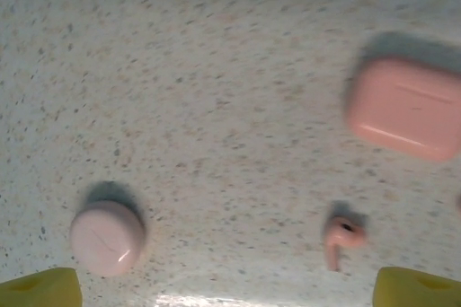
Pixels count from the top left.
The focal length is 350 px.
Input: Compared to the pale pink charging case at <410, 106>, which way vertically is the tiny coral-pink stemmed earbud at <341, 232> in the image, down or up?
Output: down
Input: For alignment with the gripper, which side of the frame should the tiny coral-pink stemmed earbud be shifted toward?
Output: left
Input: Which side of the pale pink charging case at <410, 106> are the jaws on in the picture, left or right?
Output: left
